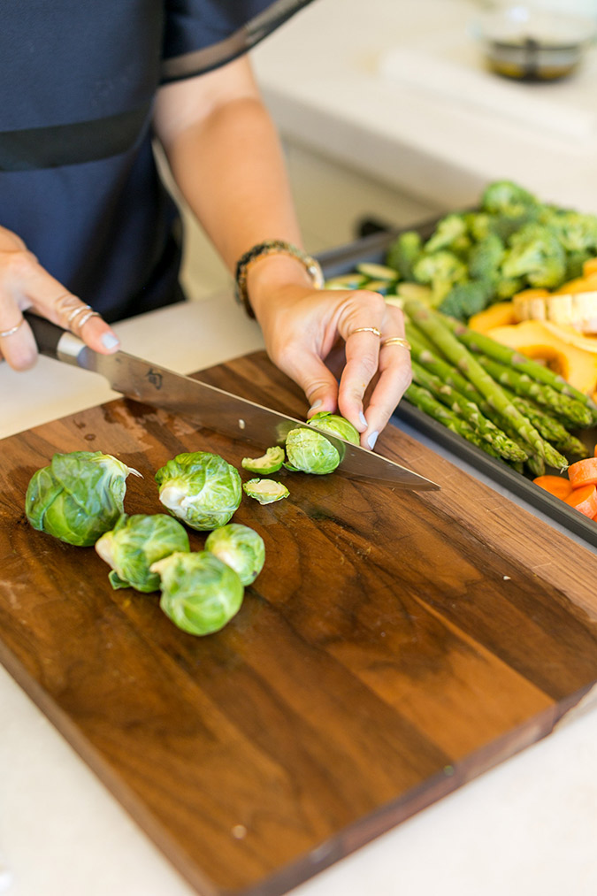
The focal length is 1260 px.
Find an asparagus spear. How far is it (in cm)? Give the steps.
Position in the image: (479, 378)
Opposite edges: (408, 299), (562, 470)
Apparent span = sqrt((562 - 408)^2 + (470 - 299)^2) = 230 px
Actual span: about 14.1 cm
Depth = focal length * actual span / apparent span = 1260 * 14.1 / 230 = 77.2 cm
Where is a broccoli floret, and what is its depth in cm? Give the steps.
Position in the image: (535, 257)
Opposite edges: (514, 233), (560, 282)
Apparent span = sqrt((560 - 514)^2 + (282 - 233)^2) = 67 px
Actual span: about 4.5 cm
Depth = focal length * actual span / apparent span = 1260 * 4.5 / 67 = 84.6 cm
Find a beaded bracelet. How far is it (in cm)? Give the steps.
Position in the image: (271, 251)
Opposite edges: (235, 277), (314, 258)
Apparent span = sqrt((314 - 235)^2 + (277 - 258)^2) = 81 px
Actual span: about 5.2 cm
Depth = focal length * actual span / apparent span = 1260 * 5.2 / 81 = 80.9 cm
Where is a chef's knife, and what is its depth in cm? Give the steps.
Position in the image: (211, 406)
Opposite edges: (28, 320), (430, 488)
Apparent span = sqrt((430 - 28)^2 + (488 - 320)^2) = 436 px
Actual span: about 24.6 cm
Depth = focal length * actual span / apparent span = 1260 * 24.6 / 436 = 71.1 cm
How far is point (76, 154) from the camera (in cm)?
78.1
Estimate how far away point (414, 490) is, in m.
0.673
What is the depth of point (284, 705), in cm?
57.0
